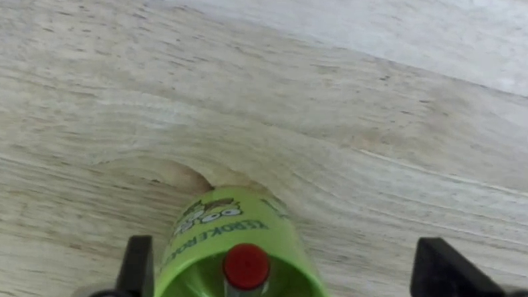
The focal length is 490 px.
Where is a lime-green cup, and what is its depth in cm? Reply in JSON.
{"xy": [237, 215], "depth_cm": 24.4}
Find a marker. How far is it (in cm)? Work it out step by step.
Position in the image: (243, 265)
Edges: (224, 280), (267, 280)
Span in pixels = 267 - 224 = 43 px
Real span ≈ 1.6 cm
Distance = focal length · real span / span in pixels = 490 · 1.6 / 43 = 18.2 cm
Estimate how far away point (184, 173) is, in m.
0.298
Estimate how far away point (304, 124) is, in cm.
28.6
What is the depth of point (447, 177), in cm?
29.1
